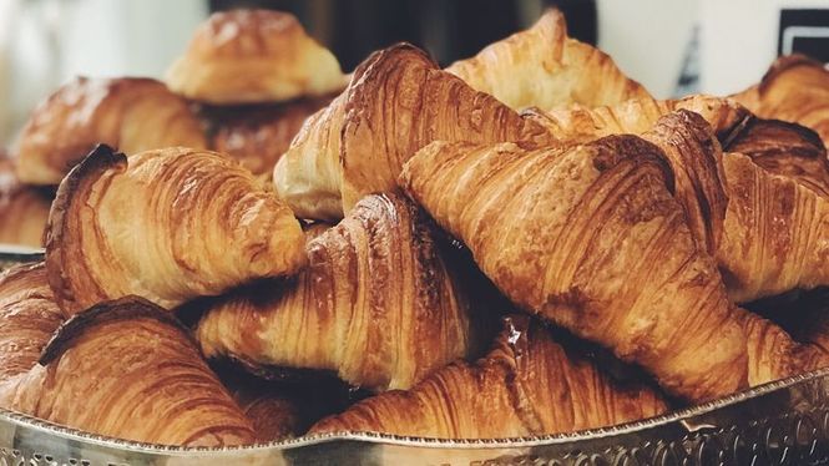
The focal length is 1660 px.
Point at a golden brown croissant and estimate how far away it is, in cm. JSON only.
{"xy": [504, 394], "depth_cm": 62.0}
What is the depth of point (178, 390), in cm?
61.0
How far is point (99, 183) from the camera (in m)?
0.668
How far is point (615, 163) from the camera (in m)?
0.621
